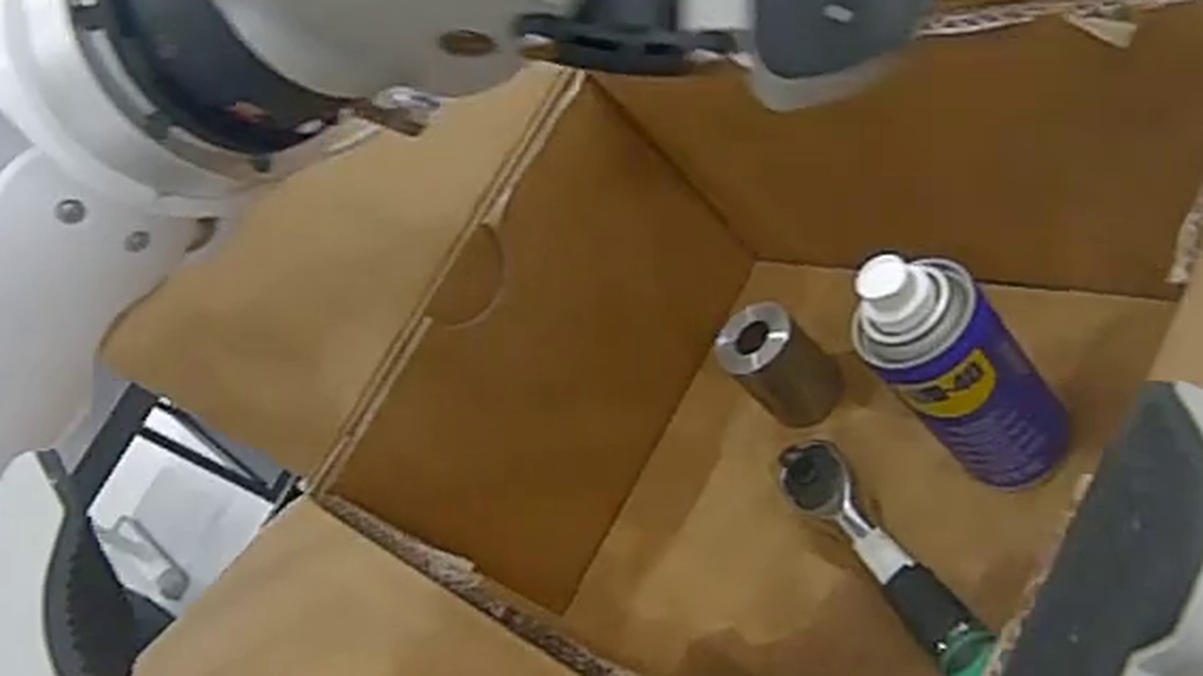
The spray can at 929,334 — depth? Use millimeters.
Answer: The depth is 332 mm.
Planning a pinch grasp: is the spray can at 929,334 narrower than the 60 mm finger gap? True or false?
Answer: True.
